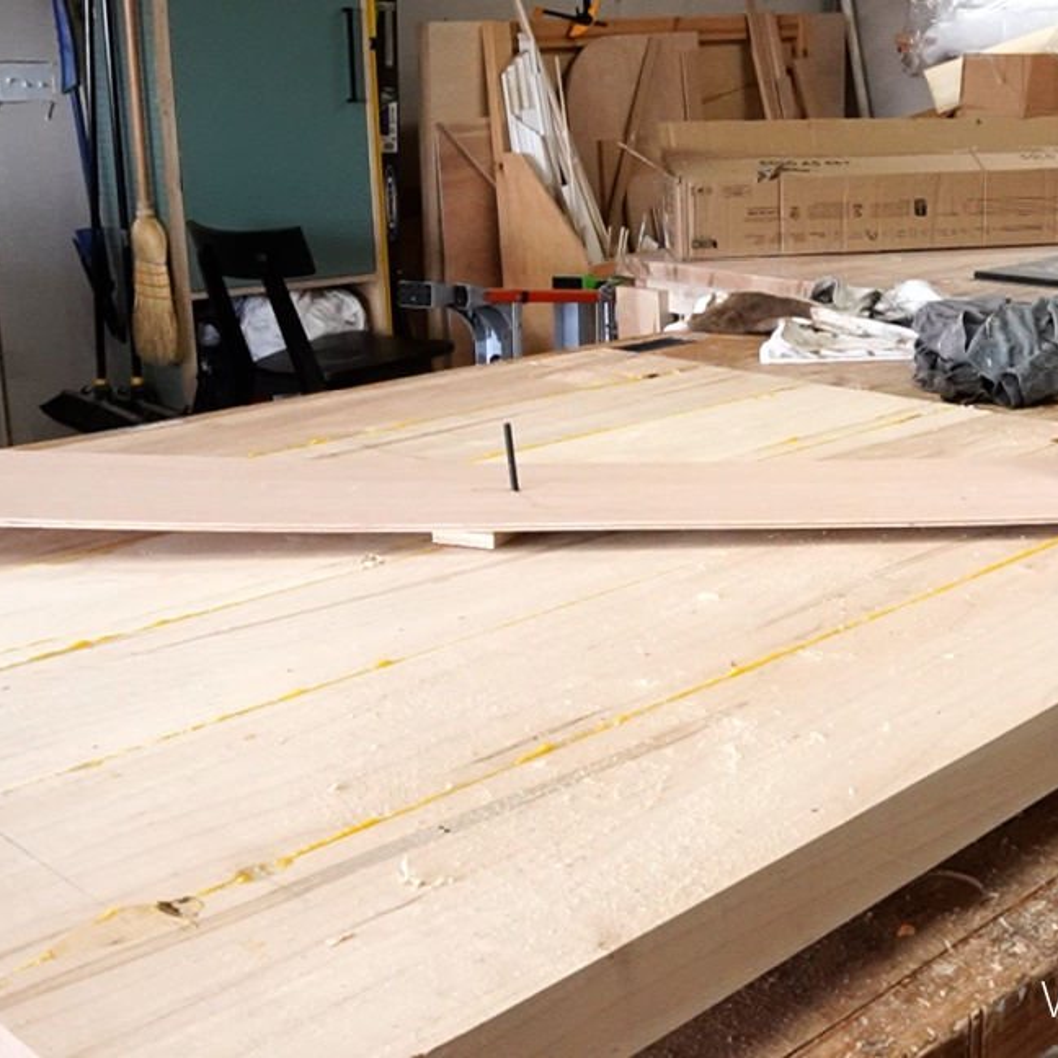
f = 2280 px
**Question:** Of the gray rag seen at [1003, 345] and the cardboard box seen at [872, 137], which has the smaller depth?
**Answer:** The gray rag, it seems.

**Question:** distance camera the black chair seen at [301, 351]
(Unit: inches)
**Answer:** It's roughly 142.1 inches from the lens.

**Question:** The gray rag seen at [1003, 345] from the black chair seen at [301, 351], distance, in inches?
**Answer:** Approximately 64.8 inches.

